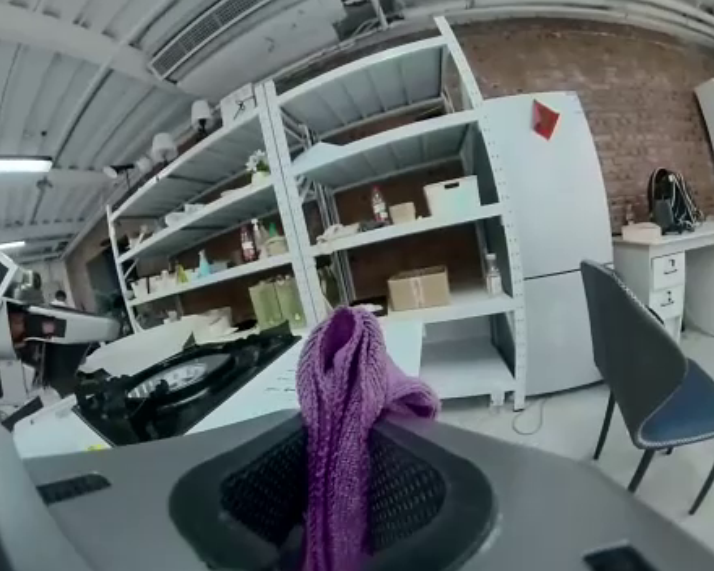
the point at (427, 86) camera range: 129 centimetres
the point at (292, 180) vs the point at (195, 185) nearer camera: the point at (292, 180)
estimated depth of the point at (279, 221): 190 centimetres
